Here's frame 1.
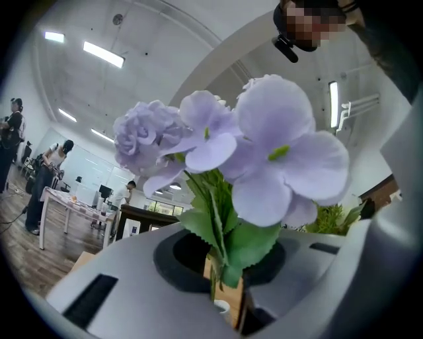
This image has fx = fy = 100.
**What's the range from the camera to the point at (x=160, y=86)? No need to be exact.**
1.9 metres

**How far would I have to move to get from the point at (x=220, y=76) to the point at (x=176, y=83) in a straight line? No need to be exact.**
1.1 metres

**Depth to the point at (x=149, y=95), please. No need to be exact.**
2.1 metres

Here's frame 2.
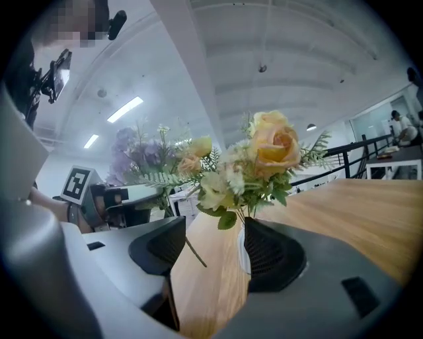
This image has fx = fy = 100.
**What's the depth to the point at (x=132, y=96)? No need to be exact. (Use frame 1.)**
2.0 metres

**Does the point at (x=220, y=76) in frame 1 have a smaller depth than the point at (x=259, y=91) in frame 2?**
yes

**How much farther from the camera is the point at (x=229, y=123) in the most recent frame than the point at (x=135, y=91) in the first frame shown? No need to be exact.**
2.8 metres

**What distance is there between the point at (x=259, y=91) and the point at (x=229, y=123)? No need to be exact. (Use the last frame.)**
2.1 metres

